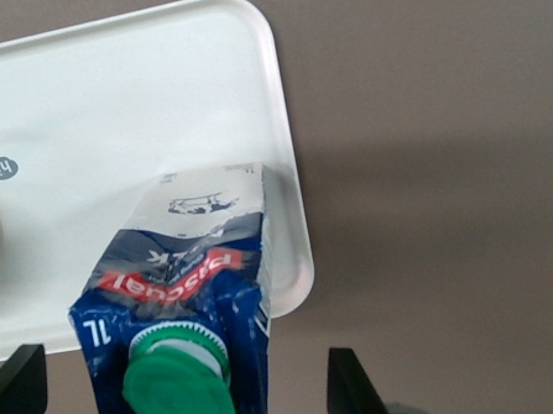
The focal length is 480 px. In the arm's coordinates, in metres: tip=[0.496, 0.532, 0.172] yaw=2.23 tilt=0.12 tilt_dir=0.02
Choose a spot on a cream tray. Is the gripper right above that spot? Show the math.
Cream tray: at (135, 73)
Going straight down, the gripper lands at: (191, 360)
Error right in the image: about -0.055 m
Error up in the image: about 0.100 m
Image right, in the arm's axes = (cos(yaw), sin(yaw)) = (cos(2.23), sin(2.23)) = (-0.612, 0.790)
Image up, in the arm's axes = (-sin(yaw), cos(yaw)) = (-0.790, -0.612)
Move = error right * image right + error up * image up = -0.055 * (-0.612, 0.790) + 0.100 * (-0.790, -0.612) = (-0.045, -0.105) m
New position = tip + move = (0.496, 0.532) + (-0.045, -0.105) = (0.451, 0.427) m
Distance to move = sqrt((-0.045)^2 + (-0.105)^2) = 0.114 m
Lined up (within 0.02 m)? 0.114 >= 0.02, so no
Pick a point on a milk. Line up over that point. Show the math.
Milk: at (183, 346)
Going straight down, the gripper lands at: (191, 360)
Error right in the image: about 0.001 m
Error up in the image: about 0.018 m
Image right, in the arm's axes = (cos(yaw), sin(yaw)) = (cos(2.23), sin(2.23)) = (-0.612, 0.790)
Image up, in the arm's axes = (-sin(yaw), cos(yaw)) = (-0.790, -0.612)
Move = error right * image right + error up * image up = 0.001 * (-0.612, 0.790) + 0.018 * (-0.790, -0.612) = (-0.015, -0.010) m
New position = tip + move = (0.496, 0.532) + (-0.015, -0.010) = (0.481, 0.522) m
Distance to move = sqrt((-0.015)^2 + (-0.010)^2) = 0.018 m
Lined up before the move (within 0.02 m)? 0.018 < 0.02, so yes
